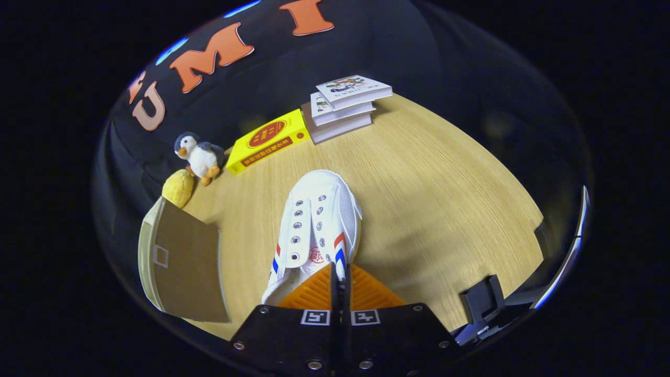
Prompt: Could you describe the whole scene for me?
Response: A fisheye view looks down on a light wooden surface where a white shoe with red and blue stripes sits at a gripper with orange fingers. Behind it are a penguin toy, a rounded yellow object, a bright yellow book or box and a stack of white books. Large orange letters stand out against the dark background.

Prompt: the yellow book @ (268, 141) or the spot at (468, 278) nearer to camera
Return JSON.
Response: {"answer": "spot at (468, 278)"}

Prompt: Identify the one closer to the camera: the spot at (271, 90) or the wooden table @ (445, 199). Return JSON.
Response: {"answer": "wooden table @ (445, 199)"}

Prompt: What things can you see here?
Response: I can see a white shoe, a penguin toy, a rounded yellow object, a yellow book or box, a stack of white books, orange letters, a brown panel-like object, a small black object and a gripper with orange fingers.

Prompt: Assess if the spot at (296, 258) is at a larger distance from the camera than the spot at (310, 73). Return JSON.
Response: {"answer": false}

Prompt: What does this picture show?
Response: It shows a gripper with orange fingers at a white shoe on a wooden table, with a penguin toy, books and other items around it.

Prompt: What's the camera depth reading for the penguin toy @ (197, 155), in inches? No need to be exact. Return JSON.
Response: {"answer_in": 16}

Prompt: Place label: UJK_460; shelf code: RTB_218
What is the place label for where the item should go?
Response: The place label is UJK_460.

